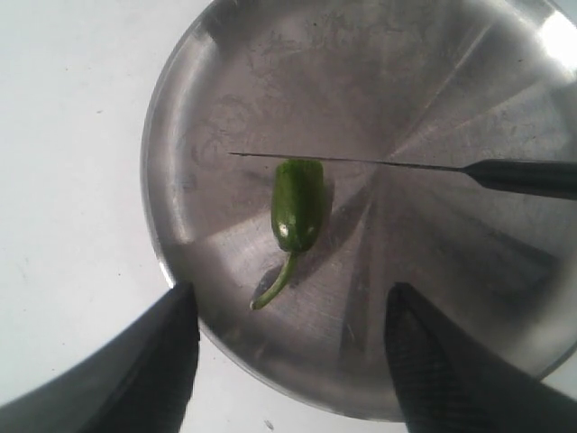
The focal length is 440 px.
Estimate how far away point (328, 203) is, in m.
0.24
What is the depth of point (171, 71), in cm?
25.2
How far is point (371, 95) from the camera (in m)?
0.26
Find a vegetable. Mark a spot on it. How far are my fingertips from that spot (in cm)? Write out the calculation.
Where the fingertips would meet: at (293, 314), depth ≈ 12.0 cm
Vegetable: at (297, 206), depth ≈ 21.1 cm
Forward = object depth − fingertip depth = 21.1 − 12.0 = 9.1 cm
Right of the fingertips ≈ 0.3 cm
Down from the fingertips ≈ -2.7 cm
Total distance = √(forward² + right² + down²) = √(9.1² + 0.3² + (-2.7)²) = 9.5 cm
